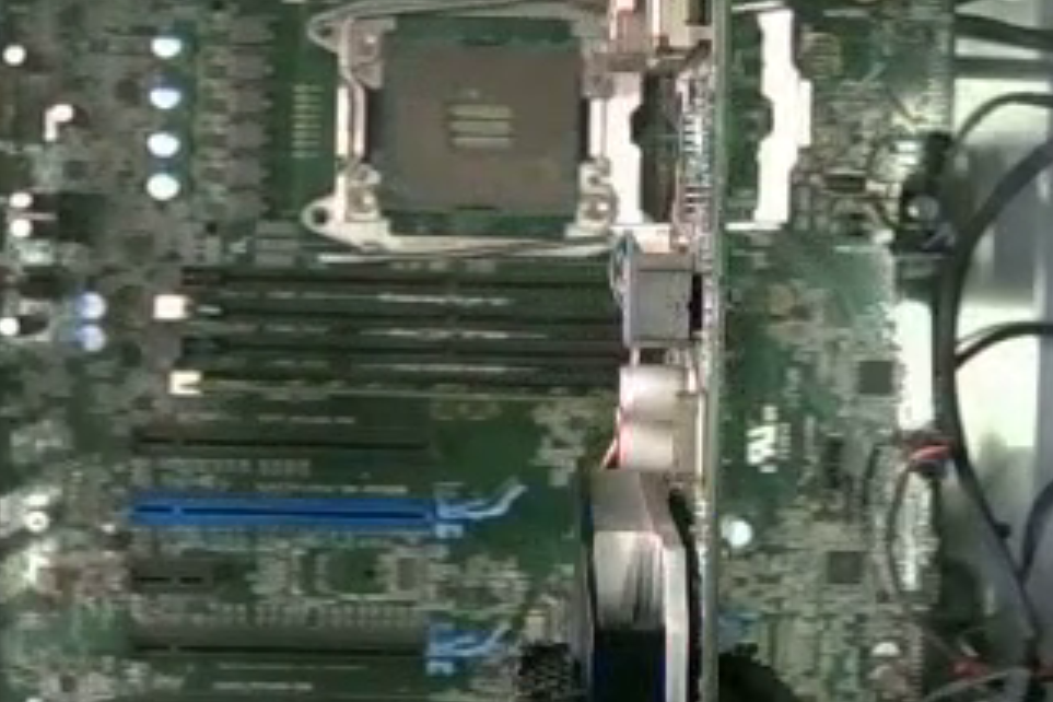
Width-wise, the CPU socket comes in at 3 inches.
